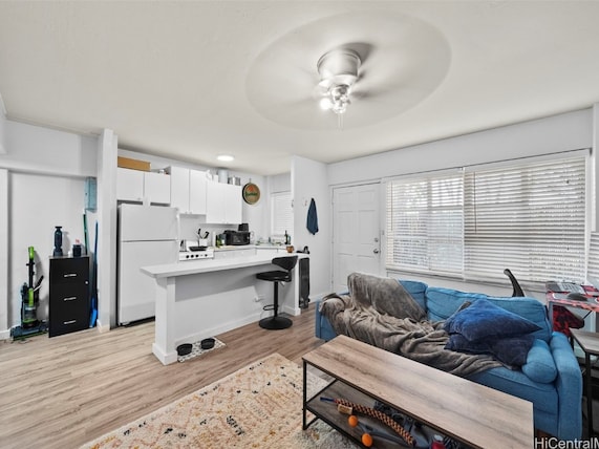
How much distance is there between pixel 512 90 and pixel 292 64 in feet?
6.52

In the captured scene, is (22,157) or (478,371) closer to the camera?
(478,371)

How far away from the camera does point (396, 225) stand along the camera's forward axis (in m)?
4.20

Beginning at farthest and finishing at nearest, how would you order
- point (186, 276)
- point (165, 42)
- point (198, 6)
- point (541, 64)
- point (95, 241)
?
point (95, 241), point (186, 276), point (541, 64), point (165, 42), point (198, 6)

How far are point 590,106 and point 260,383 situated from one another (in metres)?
4.14

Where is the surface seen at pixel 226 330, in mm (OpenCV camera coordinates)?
(-931, 1334, 3130)

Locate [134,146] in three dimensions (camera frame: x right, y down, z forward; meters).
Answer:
(-2.51, -1.19, 3.71)

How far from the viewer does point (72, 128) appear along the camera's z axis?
3.02 m

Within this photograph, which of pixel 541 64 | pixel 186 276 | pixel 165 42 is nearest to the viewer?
pixel 165 42

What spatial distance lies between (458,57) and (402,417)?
243 centimetres

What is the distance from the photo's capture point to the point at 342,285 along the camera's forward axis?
15.8 feet

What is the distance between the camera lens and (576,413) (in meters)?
1.55

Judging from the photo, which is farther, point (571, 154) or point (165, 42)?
point (571, 154)

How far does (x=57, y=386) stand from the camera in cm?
201

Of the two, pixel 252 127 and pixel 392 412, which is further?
pixel 252 127

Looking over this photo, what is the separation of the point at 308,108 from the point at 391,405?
2.43 m

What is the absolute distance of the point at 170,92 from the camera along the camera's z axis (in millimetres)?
2246

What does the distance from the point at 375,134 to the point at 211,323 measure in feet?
10.4

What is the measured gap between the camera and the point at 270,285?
375 centimetres

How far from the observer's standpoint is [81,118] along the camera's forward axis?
8.95ft

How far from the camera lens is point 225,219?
4.95 metres

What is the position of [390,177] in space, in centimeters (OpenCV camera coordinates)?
(146, -75, 420)

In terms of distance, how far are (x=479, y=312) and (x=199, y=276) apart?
2.73m
